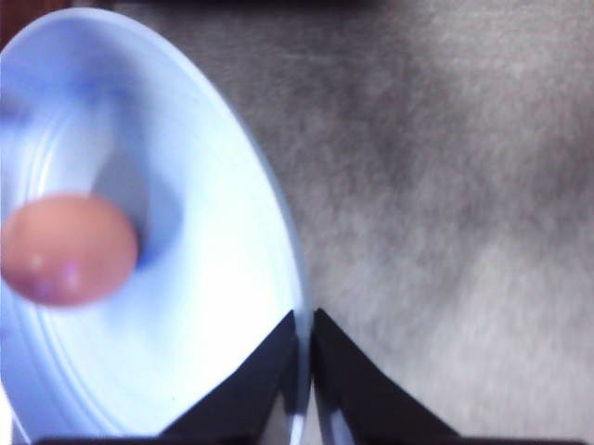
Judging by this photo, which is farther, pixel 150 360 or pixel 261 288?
pixel 150 360

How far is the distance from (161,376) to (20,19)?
0.684ft

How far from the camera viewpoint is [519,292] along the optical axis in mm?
147

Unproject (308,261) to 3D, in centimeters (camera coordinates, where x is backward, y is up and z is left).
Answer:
(-19.2, -1.9, -0.2)

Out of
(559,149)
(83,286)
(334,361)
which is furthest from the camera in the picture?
(83,286)

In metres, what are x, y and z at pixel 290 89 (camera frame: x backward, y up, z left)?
(-0.188, 0.059, 0.007)

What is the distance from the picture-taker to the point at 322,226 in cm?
18.6

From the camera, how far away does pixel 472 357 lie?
0.518 feet

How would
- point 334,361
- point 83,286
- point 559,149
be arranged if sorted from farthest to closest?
point 83,286 > point 559,149 > point 334,361

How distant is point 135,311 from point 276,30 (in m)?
0.137

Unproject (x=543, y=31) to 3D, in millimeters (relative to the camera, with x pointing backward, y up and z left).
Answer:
(-135, 61, -76)

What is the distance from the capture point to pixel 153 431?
0.556 ft

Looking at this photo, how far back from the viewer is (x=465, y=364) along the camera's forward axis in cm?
16.0

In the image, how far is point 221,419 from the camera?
0.227 ft

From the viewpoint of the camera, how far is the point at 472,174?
15.0 centimetres

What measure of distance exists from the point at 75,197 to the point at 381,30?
134 mm

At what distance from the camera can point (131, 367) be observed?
181 millimetres

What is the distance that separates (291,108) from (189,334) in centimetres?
10.5

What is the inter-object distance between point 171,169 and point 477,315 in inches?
4.89

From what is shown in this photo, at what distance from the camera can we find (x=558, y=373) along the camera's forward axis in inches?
5.63

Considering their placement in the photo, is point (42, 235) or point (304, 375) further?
point (42, 235)

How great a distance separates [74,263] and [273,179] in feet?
0.304

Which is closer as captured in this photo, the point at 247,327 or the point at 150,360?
the point at 247,327
